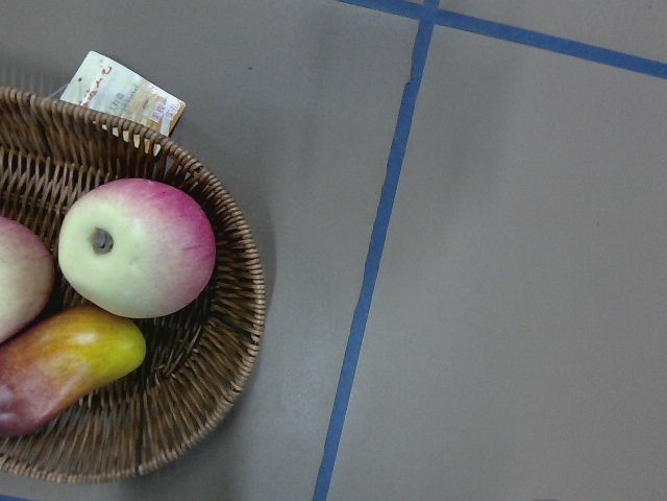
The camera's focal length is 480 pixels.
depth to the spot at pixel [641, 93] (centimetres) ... 33.2
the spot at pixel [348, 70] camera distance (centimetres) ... 32.5
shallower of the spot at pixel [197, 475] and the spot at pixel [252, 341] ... spot at pixel [252, 341]
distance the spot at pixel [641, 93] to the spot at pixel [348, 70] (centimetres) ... 20.3
